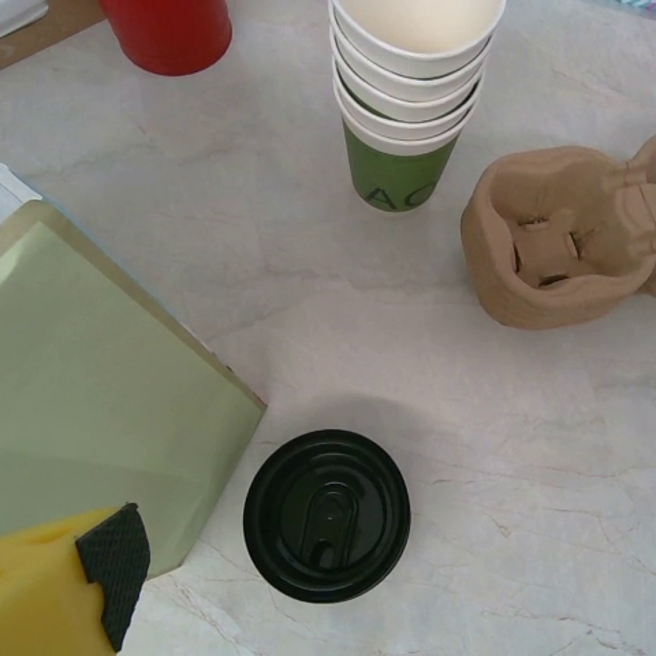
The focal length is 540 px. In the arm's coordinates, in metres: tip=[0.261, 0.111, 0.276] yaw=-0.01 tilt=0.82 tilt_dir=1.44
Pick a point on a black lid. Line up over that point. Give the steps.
Black lid: at (325, 515)
Where the gripper would land: (359, 528)
Offset right in the image ≈ -0.019 m
Offset up in the image ≈ 0.007 m
Image right, in the arm's axes = (cos(yaw), sin(yaw)) = (cos(-0.01), sin(-0.01)) = (1.000, -0.010)
Image up, in the arm's axes = (-sin(yaw), cos(yaw)) = (0.010, 1.000)
Move = offset right * image right + offset up * image up = -0.019 * (1.000, -0.010) + 0.007 * (0.010, 1.000) = (-0.019, 0.007) m
Target = tip + move = (0.261, 0.111) + (-0.019, 0.007) = (0.242, 0.118) m
Length of the move = sqrt((-0.019)^2 + 0.007^2) = 0.02025 m
Already lined up (within 0.02 m)? 0.02025 >= 0.02, so no
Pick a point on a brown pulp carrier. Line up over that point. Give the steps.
Brown pulp carrier: at (626, 224)
Where the gripper would land: (359, 528)
Offset right in the image ≈ 0.159 m
Offset up in the image ≈ 0.173 m
Image right, in the arm's axes = (cos(yaw), sin(yaw)) = (cos(-0.01), sin(-0.01)) = (1.000, -0.010)
Image up, in the arm's axes = (-sin(yaw), cos(yaw)) = (0.010, 1.000)
Move = offset right * image right + offset up * image up = 0.159 * (1.000, -0.010) + 0.173 * (0.010, 1.000) = (0.161, 0.171) m
Target = tip + move = (0.261, 0.111) + (0.161, 0.171) = (0.422, 0.282) m
Length of the move = sqrt(0.161^2 + 0.171^2) = 0.235 m
Already lined up (within 0.02 m)? 0.235 >= 0.02, so no
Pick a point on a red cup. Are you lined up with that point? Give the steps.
Red cup: at (168, 28)
Where the gripper would land: (359, 528)
Offset right in the image ≈ -0.146 m
Offset up in the image ≈ 0.349 m
Image right, in the arm's axes = (cos(yaw), sin(yaw)) = (cos(-0.01), sin(-0.01)) = (1.000, -0.010)
Image up, in the arm's axes = (-sin(yaw), cos(yaw)) = (0.010, 1.000)
Move = offset right * image right + offset up * image up = -0.146 * (1.000, -0.010) + 0.349 * (0.010, 1.000) = (-0.143, 0.350) m
Target = tip + move = (0.261, 0.111) + (-0.143, 0.350) = (0.118, 0.461) m
Length of the move = sqrt((-0.143)^2 + 0.350^2) = 0.378 m
Lined up (within 0.02 m)? 0.378 >= 0.02, so no
